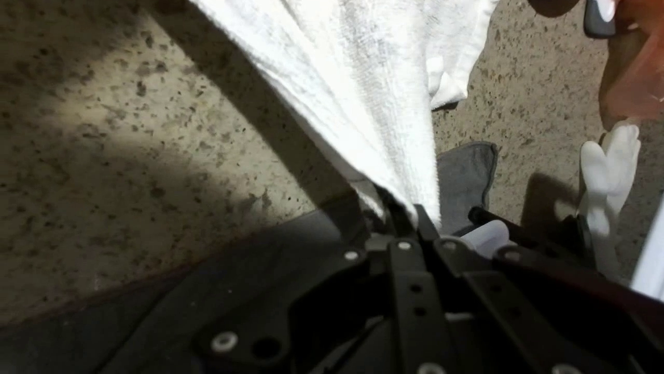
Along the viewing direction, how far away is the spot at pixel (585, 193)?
About 52.7 centimeters.
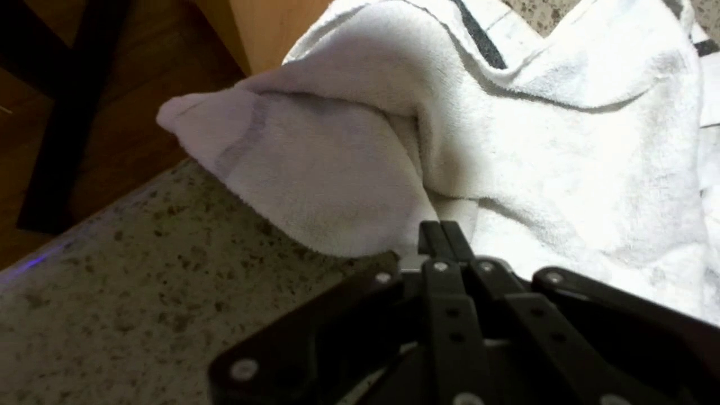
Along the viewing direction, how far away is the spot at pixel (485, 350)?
About 8.8 centimeters.
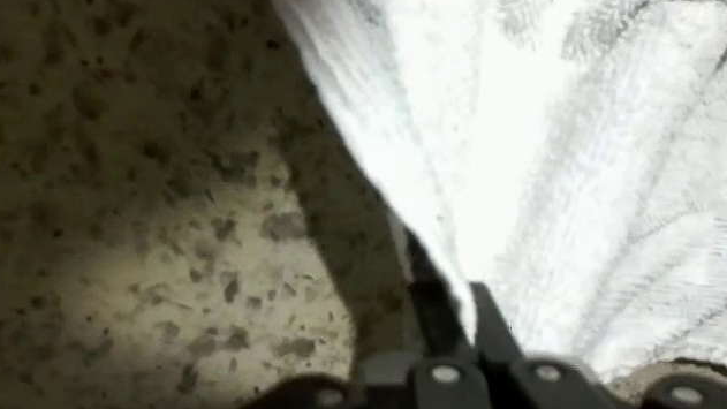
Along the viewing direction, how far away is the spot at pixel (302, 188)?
About 21.2 centimeters.
